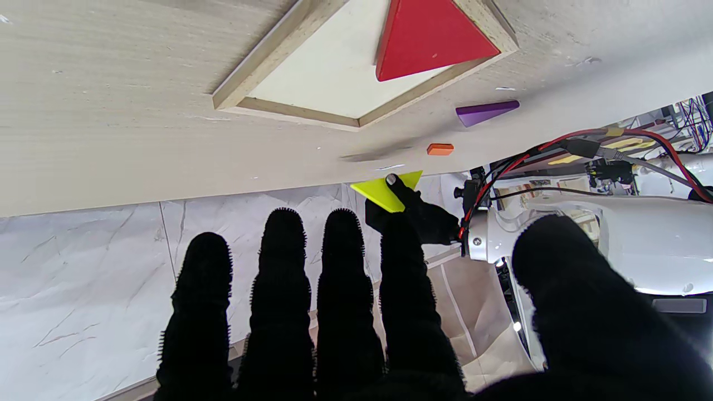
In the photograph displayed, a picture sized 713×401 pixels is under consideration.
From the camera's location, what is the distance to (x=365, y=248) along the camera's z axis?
81.7cm

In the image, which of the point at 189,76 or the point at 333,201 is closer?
the point at 189,76

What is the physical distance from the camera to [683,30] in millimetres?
283

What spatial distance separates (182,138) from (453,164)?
0.684 meters

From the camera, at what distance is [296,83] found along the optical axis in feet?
0.731

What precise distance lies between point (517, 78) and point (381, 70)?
0.626 feet

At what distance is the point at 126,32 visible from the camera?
14.4 cm

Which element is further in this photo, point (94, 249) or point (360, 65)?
point (94, 249)

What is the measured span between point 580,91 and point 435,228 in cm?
26.6

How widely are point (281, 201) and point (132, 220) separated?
10.70 inches

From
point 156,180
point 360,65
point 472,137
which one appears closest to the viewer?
point 360,65

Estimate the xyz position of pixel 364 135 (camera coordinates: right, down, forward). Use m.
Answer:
(0.022, -0.089, 0.391)

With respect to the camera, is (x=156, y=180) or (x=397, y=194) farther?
(x=397, y=194)

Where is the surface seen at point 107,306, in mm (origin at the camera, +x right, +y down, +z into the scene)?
(-357, 151, 450)

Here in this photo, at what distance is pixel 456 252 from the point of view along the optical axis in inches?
40.93

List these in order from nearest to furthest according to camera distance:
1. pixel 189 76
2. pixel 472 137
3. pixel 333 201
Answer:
pixel 189 76 < pixel 472 137 < pixel 333 201

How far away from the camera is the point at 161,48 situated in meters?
0.161

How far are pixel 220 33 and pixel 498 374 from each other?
1.244 meters

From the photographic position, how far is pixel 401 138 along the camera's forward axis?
0.445 metres

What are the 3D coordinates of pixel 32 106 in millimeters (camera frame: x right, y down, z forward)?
(-188, -59, 178)

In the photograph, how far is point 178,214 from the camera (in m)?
0.536

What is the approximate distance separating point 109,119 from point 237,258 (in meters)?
0.410

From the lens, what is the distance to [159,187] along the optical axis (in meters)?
0.397
